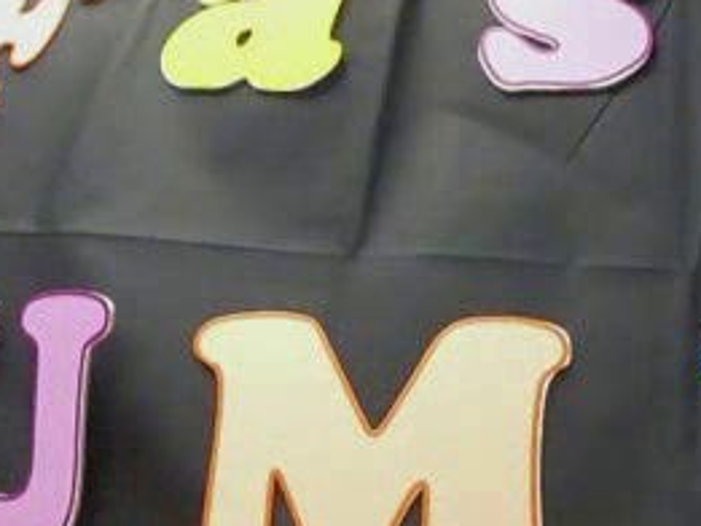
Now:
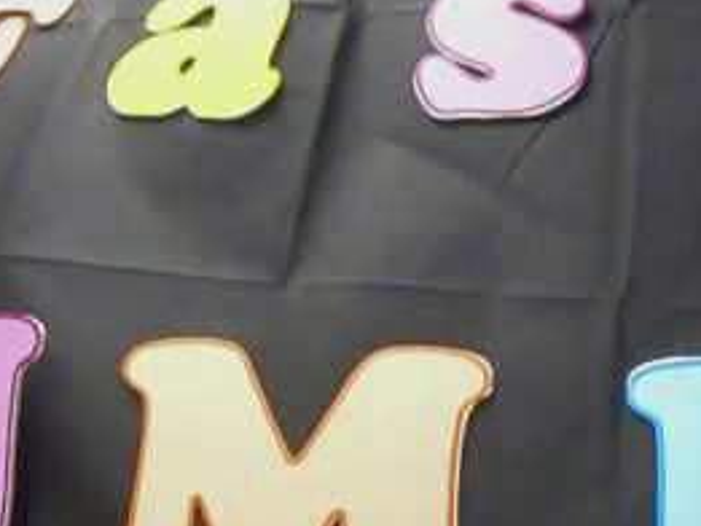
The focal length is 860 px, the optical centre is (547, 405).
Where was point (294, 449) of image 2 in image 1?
[372, 422]
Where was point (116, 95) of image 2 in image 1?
[171, 68]
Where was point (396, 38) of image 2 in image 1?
[456, 11]
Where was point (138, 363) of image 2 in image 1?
[210, 338]
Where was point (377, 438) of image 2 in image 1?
[456, 410]
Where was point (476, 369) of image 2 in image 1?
[553, 339]
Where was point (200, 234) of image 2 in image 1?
[266, 207]
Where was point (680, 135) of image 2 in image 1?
out of view
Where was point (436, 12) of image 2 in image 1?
out of view
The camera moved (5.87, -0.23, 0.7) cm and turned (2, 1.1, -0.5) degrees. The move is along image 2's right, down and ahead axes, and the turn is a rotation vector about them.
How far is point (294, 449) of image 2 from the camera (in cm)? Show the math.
Same point in image 1: (372, 422)
Lens distortion: too large to triangulate
Estimated depth ≈ 76.5 cm
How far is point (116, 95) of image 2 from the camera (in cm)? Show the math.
Same point in image 1: (171, 68)
Lens distortion: too large to triangulate
Estimated depth ≈ 86.5 cm
